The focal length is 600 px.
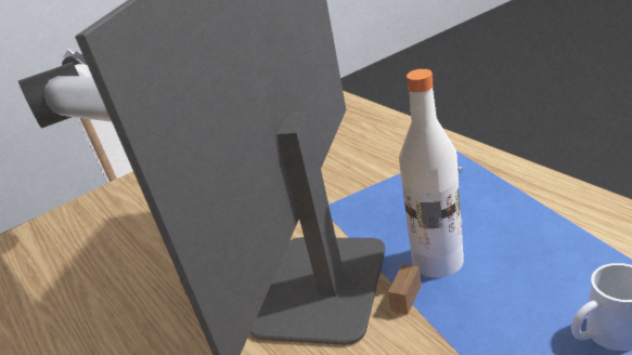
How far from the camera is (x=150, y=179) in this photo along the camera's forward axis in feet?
1.537

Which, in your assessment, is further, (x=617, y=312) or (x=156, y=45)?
(x=617, y=312)

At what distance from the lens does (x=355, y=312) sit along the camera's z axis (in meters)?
0.823

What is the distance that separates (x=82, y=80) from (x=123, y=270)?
1.116 ft

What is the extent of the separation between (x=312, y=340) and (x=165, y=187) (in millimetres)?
392

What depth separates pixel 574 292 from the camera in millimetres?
790

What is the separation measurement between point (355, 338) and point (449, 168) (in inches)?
10.06

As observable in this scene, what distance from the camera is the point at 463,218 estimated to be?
96.9 cm

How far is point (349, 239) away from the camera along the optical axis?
96.3 centimetres

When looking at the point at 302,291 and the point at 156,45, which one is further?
the point at 302,291

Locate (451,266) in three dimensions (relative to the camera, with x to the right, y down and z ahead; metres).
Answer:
(0.195, 0.129, 0.857)

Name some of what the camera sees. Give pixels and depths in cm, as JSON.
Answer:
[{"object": "mug", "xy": [613, 314], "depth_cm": 67.5}, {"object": "block", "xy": [404, 288], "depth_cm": 80.6}, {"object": "bottle", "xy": [430, 185], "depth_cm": 77.9}, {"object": "monitor", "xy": [239, 142], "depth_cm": 62.5}]

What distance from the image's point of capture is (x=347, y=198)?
1081 mm

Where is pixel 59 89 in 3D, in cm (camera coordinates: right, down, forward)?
(-38.5, -13.1, 90.9)

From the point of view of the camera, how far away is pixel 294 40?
31.40 inches

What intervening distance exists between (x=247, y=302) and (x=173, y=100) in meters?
0.239

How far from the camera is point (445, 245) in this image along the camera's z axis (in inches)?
32.77
